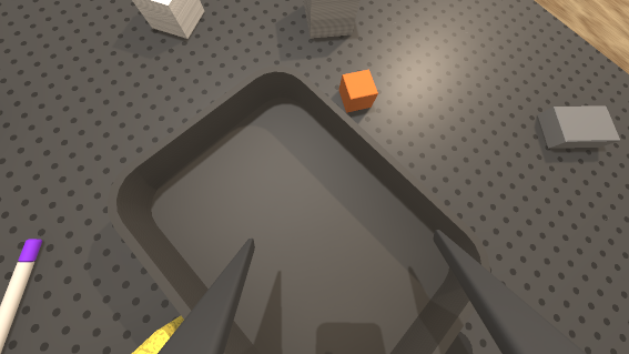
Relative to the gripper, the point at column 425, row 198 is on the right.
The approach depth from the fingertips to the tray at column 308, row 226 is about 5.7 cm.
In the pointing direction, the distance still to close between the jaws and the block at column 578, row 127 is 10.5 cm.
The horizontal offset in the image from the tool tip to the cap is 7.3 cm right.
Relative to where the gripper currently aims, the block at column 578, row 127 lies 20.5 cm right and 1.9 cm up.
